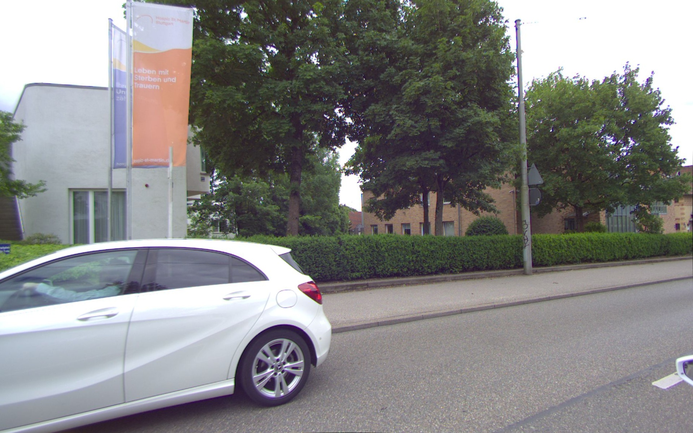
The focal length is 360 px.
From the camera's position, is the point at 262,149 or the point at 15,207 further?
the point at 15,207

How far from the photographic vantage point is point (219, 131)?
13.4 metres

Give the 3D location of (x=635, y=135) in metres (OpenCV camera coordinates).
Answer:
(15.48, -4.33, 19.24)

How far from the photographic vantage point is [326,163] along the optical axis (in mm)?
36922

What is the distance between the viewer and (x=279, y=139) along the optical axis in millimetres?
14385

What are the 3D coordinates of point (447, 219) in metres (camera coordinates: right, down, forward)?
(8.52, 0.05, 30.69)

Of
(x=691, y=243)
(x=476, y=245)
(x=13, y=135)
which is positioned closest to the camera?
(x=476, y=245)

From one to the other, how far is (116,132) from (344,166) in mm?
11720

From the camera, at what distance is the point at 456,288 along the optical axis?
9312mm

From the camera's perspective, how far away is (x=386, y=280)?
32.7 ft

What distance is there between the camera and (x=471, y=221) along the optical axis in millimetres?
23546

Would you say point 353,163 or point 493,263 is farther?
point 353,163

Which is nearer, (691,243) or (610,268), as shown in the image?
(610,268)

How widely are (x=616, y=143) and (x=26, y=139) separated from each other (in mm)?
28342

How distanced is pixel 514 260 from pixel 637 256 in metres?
10.1

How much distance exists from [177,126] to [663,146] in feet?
79.1

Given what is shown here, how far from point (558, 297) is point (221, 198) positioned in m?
27.6

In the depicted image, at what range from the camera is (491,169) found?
12381 mm

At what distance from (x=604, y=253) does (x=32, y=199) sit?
25.4 m

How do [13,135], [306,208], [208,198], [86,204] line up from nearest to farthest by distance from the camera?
1. [13,135]
2. [86,204]
3. [208,198]
4. [306,208]

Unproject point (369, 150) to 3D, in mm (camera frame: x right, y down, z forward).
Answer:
(1156, -3666, 19789)

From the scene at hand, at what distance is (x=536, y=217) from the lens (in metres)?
26.1

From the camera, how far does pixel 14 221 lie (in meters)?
16.7
